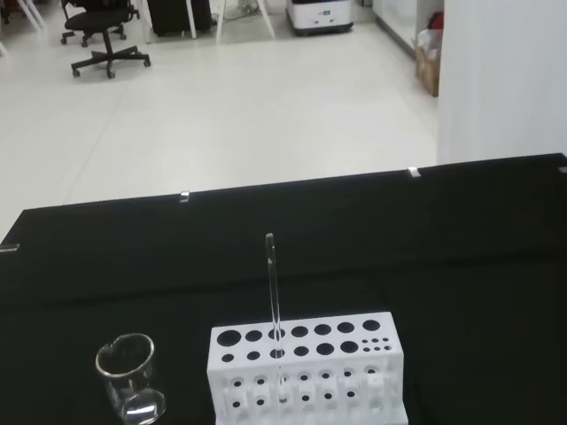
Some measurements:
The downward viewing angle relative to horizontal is 31°.
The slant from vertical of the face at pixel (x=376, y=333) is 86°.
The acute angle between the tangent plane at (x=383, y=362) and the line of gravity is 4°.
